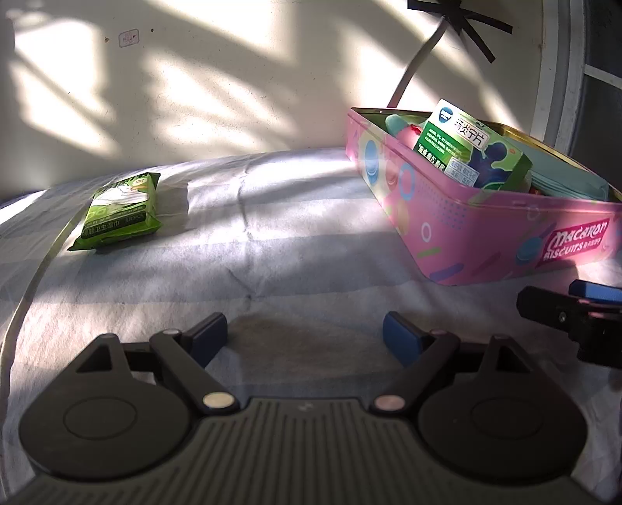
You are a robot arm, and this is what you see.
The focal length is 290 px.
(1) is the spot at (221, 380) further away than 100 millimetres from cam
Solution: Yes.
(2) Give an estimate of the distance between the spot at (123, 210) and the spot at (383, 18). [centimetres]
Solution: ~42.7 centimetres.
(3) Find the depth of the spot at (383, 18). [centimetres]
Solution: ~31.7 centimetres.
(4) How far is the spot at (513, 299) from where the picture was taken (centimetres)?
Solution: ~16.2 centimetres.
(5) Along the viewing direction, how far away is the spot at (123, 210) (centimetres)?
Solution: ~23.0 centimetres.
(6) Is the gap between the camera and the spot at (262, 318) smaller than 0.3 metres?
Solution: Yes.
